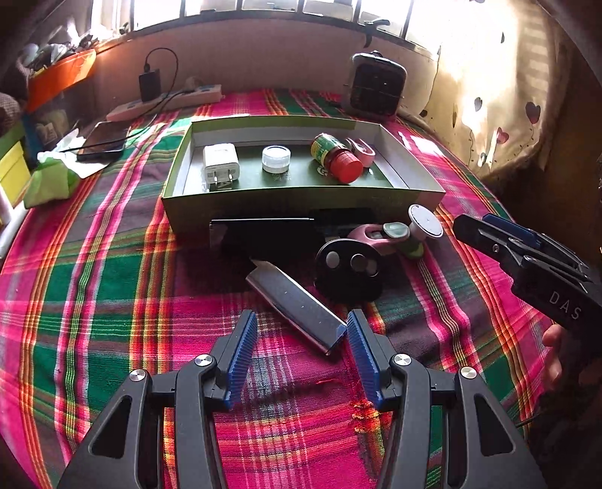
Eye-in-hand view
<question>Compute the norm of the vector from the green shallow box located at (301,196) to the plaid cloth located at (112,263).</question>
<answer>15.4cm</answer>
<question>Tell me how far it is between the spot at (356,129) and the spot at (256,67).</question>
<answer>36.6cm</answer>
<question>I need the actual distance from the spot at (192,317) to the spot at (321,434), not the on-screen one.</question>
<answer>9.9cm</answer>
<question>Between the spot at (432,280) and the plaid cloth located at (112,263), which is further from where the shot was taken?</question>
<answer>the spot at (432,280)</answer>
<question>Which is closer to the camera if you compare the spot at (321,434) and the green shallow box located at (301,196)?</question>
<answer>the spot at (321,434)</answer>
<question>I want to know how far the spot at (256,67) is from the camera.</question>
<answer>41.2cm</answer>
